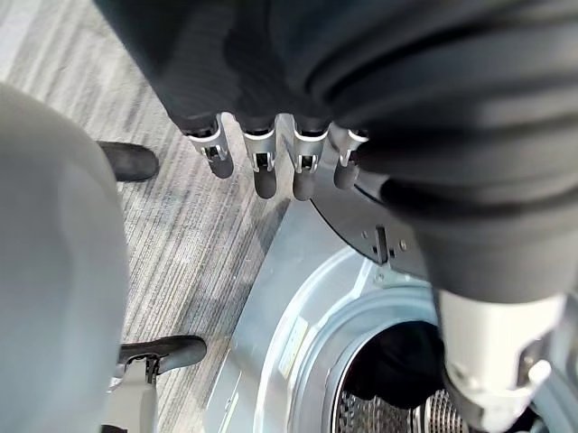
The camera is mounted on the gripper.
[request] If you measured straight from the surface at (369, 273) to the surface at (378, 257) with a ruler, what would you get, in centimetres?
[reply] roughly 6.3 cm
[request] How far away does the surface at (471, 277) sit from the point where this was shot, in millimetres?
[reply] roughly 63 mm
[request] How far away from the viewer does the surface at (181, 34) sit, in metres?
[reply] roughly 0.063 m
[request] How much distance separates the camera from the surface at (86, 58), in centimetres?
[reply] roughly 45.0 cm
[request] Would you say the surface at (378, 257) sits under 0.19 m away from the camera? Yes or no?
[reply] no
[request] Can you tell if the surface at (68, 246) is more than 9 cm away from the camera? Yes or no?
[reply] yes
